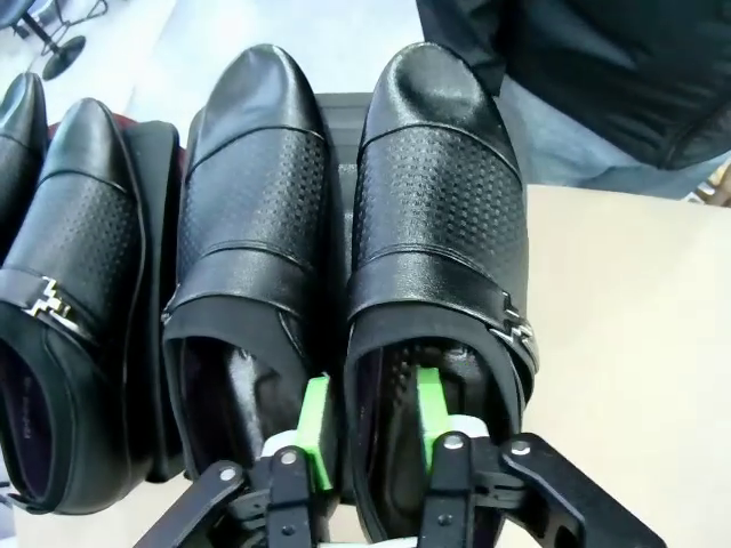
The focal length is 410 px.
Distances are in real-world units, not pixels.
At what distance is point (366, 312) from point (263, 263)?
0.193 ft

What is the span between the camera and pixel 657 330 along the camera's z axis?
295 mm

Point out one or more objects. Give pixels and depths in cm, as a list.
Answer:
- shoes [439,184]: 15.4 cm

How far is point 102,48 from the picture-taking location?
171.4 centimetres

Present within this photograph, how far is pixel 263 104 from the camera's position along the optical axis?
0.196 metres

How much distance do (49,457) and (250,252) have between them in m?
0.177

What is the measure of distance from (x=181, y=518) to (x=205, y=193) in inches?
6.10

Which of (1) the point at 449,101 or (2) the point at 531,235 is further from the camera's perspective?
(2) the point at 531,235

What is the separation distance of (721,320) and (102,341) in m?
0.489

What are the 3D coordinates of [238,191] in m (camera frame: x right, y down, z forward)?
(-0.059, -0.041, 0.181)

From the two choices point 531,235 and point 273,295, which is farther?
point 531,235

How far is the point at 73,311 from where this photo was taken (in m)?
0.181

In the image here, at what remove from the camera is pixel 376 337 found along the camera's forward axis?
0.115 meters

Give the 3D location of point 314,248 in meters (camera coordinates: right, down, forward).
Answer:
(-0.022, -0.014, 0.175)

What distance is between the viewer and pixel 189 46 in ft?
5.190

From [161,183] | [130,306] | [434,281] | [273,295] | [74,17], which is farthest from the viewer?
[74,17]

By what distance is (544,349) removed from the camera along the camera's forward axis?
0.302m

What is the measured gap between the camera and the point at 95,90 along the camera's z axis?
1617 mm
